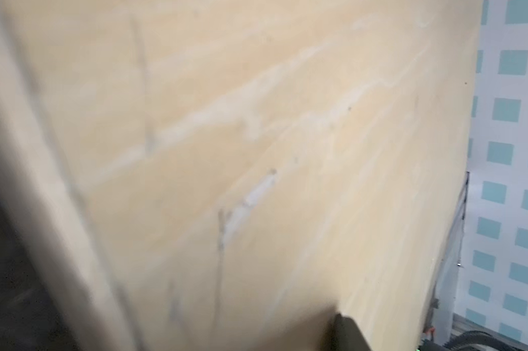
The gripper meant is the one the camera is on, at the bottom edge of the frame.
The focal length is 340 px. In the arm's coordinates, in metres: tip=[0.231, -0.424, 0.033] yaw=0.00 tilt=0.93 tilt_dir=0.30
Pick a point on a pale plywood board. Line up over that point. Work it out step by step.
Pale plywood board: pixel (246, 62)
Spot straight below the gripper: (263, 337)
Gap right in the image ~ -0.025 m
Gap up in the image ~ 0.071 m
Image right, in the arm's axes = (cos(yaw), sin(yaw)) = (cos(0.00), sin(0.00)) = (1.000, 0.000)
Image up, in the arm's axes = (-sin(yaw), cos(yaw)) = (0.000, 1.000)
Move = gap right * image right + gap up * image up = -0.025 * (1.000, 0.000) + 0.071 * (0.000, 1.000) = (-0.025, 0.071) m
Target = tip + move = (0.231, -0.424) + (-0.025, 0.071) = (0.206, -0.353) m
Length of the move = sqrt((-0.025)**2 + 0.071**2) = 0.075 m
Already lined up (within 0.02 m)? 0.075 >= 0.02, so no
